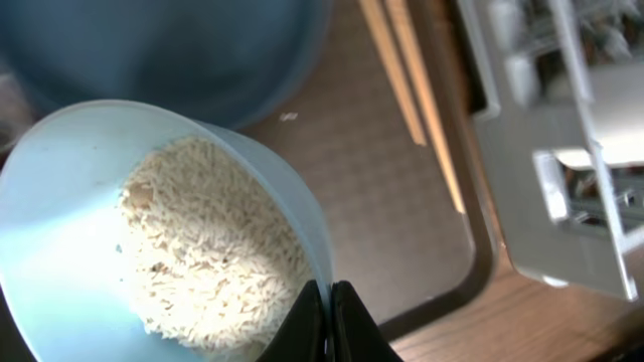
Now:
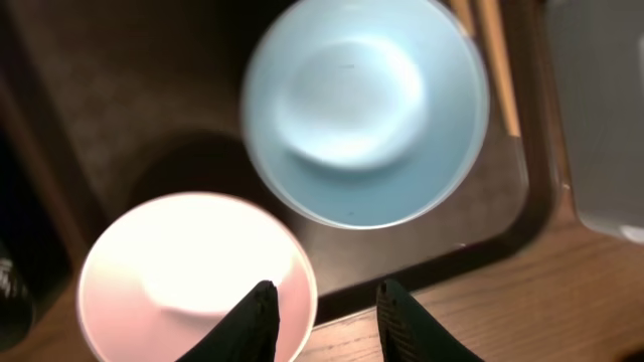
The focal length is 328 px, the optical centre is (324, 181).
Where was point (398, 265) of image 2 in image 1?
[382, 319]
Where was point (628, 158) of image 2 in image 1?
[537, 230]
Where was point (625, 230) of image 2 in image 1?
[546, 278]
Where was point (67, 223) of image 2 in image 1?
hidden
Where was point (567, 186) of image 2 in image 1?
[503, 245]
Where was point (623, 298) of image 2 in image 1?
[555, 326]
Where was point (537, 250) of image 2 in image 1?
[487, 296]
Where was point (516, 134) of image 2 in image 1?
[462, 211]
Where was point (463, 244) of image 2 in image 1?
[430, 297]
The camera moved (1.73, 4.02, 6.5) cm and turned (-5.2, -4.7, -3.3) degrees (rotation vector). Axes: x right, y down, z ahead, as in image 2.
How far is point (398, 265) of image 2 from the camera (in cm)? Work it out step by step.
Match in image 1: (382, 319)
Lens distortion: small
With the camera's turn undone = (382, 319) rotated by (5.2, 4.7, 3.3) degrees = (401, 291)
Disparity in y = 291 − 265 = 26 px
Pixels from centre = 291 − 181 = 110 px
Depth = (focal length × move down − pixels from centre × move ahead) / disparity = (328 × 4.02 − 110 × 6.5) / 26 = (1318.56 − 715) / 26 = 603.56 / 26 = 23.2 cm
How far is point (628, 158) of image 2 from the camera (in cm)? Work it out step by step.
Match in image 1: (537, 230)
Lens distortion: small
With the camera's turn undone = (537, 230) rotated by (5.2, 4.7, 3.3) degrees = (572, 215)
Disparity in y = 215 − 158 = 57 px
Pixels from centre = 215 − 181 = 34 px
Depth = (focal length × move down − pixels from centre × move ahead) / disparity = (328 × 4.02 − 34 × 6.5) / 57 = (1318.56 − 221) / 57 = 1097.56 / 57 = 19.3 cm
